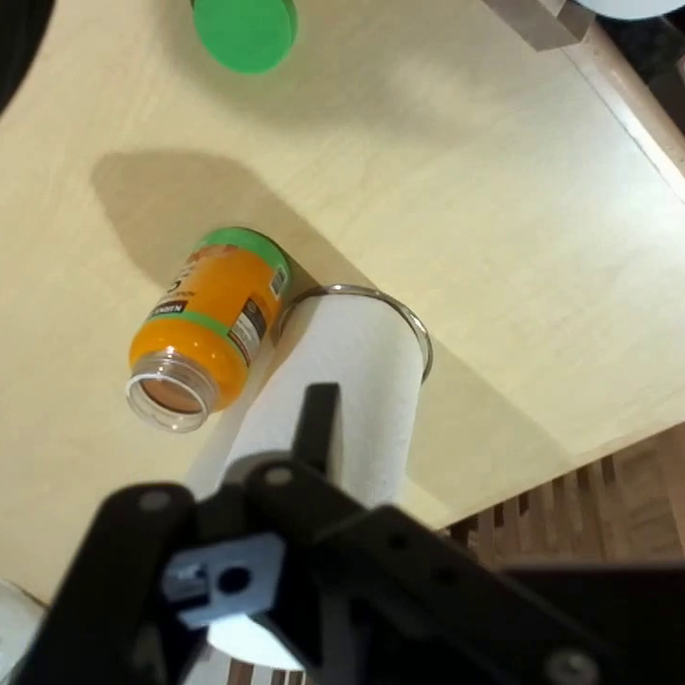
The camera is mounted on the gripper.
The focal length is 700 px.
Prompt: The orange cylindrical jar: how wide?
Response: Around 83 mm

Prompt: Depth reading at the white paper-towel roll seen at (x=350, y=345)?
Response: Around 579 mm

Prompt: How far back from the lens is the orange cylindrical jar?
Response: Around 504 mm

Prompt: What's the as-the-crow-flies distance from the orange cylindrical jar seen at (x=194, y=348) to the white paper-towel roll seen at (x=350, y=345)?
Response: Around 130 mm

